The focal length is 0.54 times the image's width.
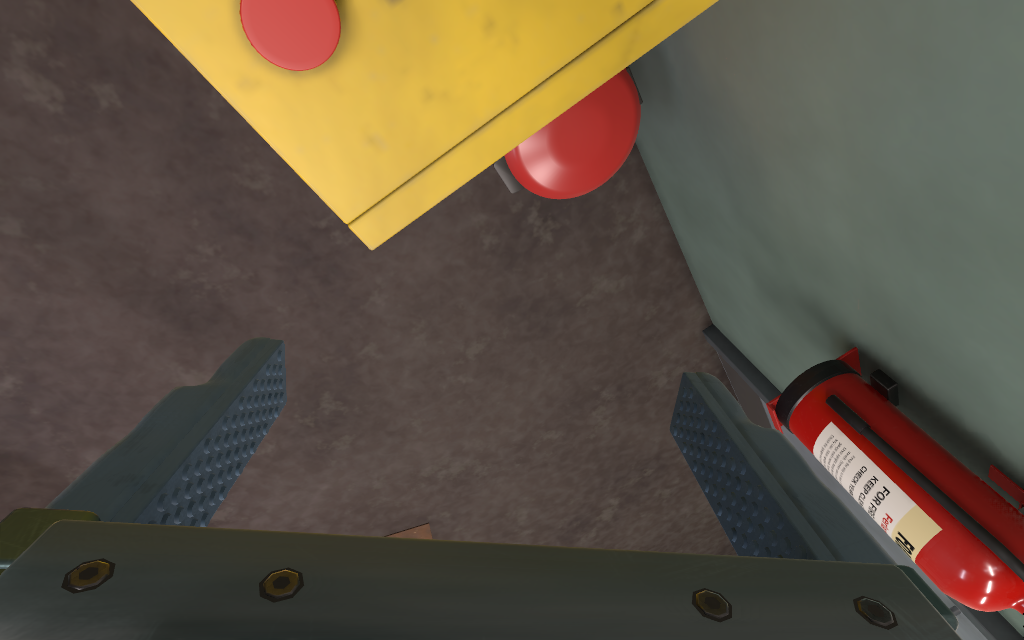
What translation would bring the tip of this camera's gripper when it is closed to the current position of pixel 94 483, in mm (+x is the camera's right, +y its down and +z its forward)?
(-62, 8, -69)

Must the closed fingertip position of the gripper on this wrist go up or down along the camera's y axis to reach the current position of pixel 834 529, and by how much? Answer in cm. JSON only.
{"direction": "down", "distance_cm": 1.9}

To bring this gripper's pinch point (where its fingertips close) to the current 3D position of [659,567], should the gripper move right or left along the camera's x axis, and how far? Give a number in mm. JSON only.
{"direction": "right", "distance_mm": 26}

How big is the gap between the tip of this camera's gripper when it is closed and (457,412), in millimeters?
1650

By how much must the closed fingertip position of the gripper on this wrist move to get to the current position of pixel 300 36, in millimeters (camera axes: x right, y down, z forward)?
(-92, -152, 105)

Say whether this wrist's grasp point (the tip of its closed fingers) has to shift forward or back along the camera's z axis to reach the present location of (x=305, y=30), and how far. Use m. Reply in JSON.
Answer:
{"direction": "forward", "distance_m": 0.105}

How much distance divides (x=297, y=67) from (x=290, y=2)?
1.09 inches

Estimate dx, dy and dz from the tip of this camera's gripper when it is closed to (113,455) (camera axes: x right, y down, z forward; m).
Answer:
(-0.063, 0.005, -0.061)

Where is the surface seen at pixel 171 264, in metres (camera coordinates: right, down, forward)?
(-0.736, -0.120, 1.231)

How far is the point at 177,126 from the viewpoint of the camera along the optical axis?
1082mm

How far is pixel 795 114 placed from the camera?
712 millimetres

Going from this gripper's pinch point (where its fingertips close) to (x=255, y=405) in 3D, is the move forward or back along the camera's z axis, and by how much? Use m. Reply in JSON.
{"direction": "back", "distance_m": 0.026}

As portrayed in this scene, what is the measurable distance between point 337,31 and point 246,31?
0.132ft

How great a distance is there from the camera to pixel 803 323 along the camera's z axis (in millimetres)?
1144

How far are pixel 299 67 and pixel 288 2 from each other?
28 mm

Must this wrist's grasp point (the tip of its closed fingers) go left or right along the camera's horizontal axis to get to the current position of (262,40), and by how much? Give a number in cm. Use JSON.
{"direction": "left", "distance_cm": 10.8}

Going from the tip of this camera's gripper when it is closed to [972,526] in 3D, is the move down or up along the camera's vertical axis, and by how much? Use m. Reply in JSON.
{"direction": "down", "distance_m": 0.242}

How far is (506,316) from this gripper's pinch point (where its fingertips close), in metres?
1.454

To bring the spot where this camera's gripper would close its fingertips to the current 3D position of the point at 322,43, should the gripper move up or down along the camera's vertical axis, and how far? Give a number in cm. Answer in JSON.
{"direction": "up", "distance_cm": 15.1}

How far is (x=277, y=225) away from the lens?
1.255m
